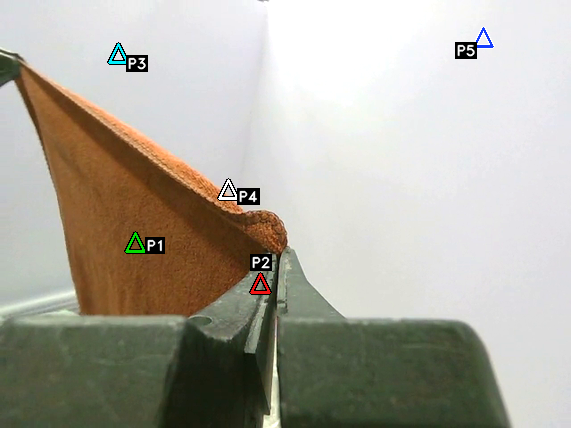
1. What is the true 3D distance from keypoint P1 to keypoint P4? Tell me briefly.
I'd say 90.1 cm.
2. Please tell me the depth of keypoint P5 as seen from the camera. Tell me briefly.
Its depth is about 55.2 cm.
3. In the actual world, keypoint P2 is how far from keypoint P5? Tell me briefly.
Close to 62.5 cm.
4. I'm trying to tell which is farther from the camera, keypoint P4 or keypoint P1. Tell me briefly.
It would be keypoint P4.
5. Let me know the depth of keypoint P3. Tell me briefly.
Close to 74.1 cm.
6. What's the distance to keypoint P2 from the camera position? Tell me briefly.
Keypoint P2 sits about 10.2 cm away.
